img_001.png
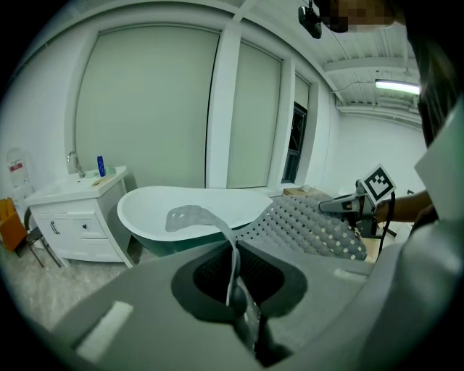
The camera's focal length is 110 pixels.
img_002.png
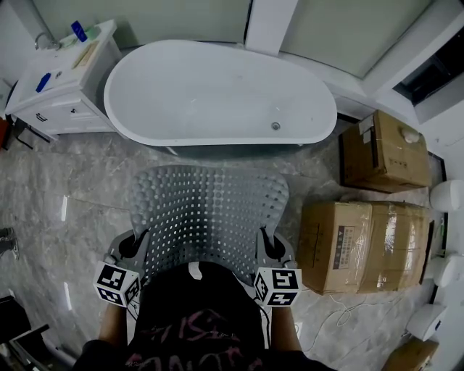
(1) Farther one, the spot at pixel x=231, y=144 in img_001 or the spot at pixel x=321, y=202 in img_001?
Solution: The spot at pixel x=231, y=144 in img_001
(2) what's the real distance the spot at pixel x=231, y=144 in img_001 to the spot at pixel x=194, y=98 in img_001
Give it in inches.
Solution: 23 in
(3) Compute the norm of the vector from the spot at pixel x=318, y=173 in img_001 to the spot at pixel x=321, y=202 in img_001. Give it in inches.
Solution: 77 in
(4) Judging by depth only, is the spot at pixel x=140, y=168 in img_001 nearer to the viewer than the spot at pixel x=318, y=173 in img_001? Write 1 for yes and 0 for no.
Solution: 1
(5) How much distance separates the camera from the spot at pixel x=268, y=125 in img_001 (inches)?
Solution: 49 in
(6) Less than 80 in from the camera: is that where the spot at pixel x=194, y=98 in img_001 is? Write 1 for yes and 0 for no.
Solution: 1
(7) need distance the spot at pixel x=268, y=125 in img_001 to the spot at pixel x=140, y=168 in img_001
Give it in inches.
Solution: 58 in
